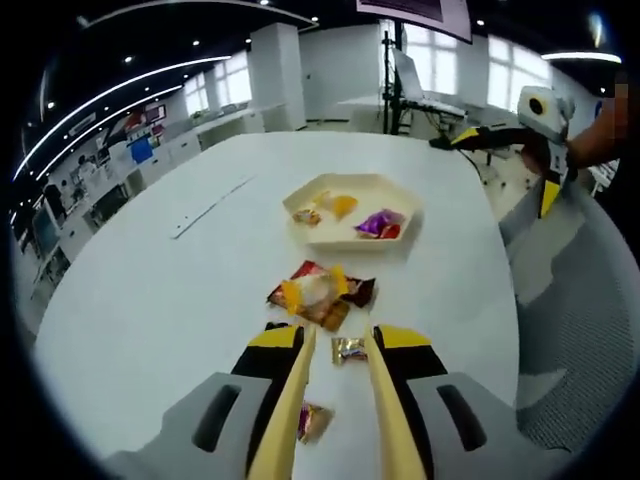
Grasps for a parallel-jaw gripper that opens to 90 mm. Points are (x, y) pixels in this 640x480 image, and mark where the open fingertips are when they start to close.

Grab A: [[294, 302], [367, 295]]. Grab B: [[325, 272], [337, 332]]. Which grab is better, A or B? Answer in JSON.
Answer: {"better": "B", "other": "too_narrow"}

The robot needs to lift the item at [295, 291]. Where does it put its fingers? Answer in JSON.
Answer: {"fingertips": [[320, 269], [341, 335]]}

